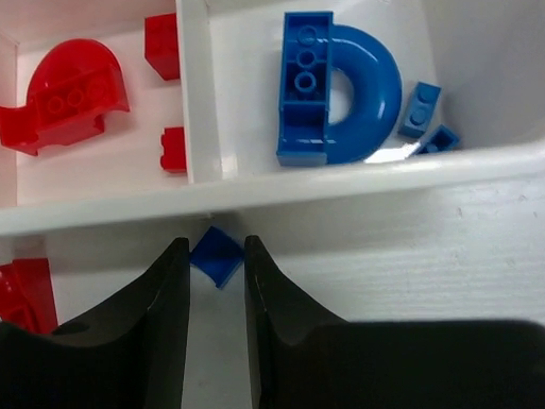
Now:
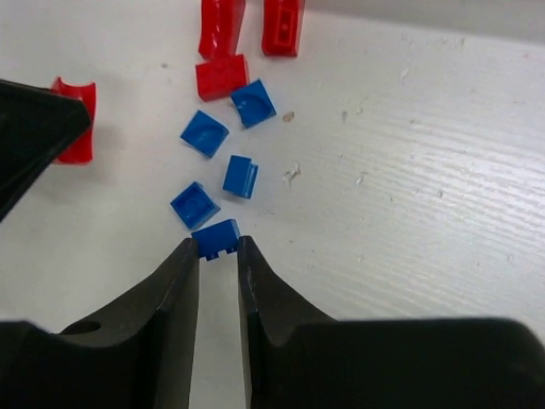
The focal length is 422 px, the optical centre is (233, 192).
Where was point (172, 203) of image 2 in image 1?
out of view
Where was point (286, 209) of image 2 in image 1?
out of view
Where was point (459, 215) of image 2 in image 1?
out of view
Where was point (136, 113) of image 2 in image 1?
out of view
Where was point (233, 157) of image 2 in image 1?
out of view
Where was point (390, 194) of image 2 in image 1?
out of view
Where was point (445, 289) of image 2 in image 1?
out of view
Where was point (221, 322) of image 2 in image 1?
out of view
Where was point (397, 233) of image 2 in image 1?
out of view
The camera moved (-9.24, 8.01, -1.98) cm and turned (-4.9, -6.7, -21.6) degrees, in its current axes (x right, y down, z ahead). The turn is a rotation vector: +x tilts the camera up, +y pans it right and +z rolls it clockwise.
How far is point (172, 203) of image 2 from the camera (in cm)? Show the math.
Same point in image 1: out of view, so can't triangulate
Estimated depth: about 19.2 cm
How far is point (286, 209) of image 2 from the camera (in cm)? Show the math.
Same point in image 1: out of view, so can't triangulate
Estimated depth: about 18.7 cm
